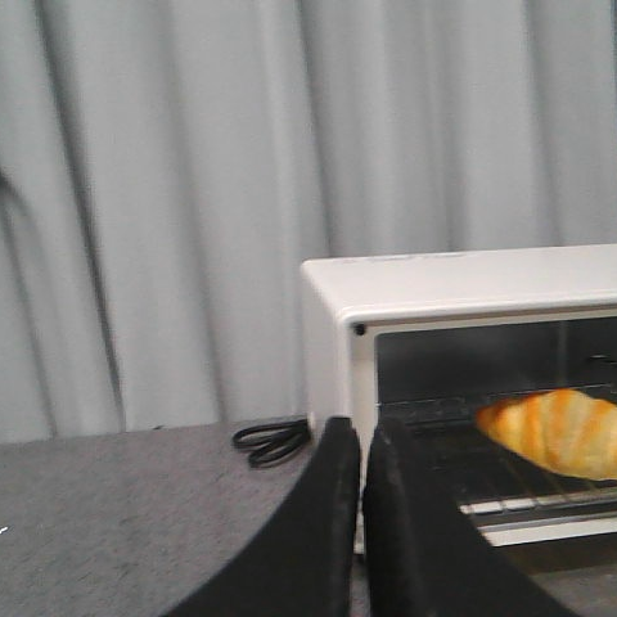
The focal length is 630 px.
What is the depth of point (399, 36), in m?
0.685
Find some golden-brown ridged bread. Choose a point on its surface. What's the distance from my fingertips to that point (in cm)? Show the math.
Where the fingertips would meet: pixel (362, 463), depth ≈ 11.6 cm
Golden-brown ridged bread: pixel (573, 433), depth ≈ 44.4 cm
Ahead = object depth − fingertip depth = 44.4 − 11.6 = 32.8 cm
Right of the fingertips ≈ 14.6 cm
Down from the fingertips ≈ 7.2 cm
Straight-line distance = √(ahead² + right² + down²) = √(32.8² + 14.6² + 7.2²) = 36.6 cm
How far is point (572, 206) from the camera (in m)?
0.796
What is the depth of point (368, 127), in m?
0.697
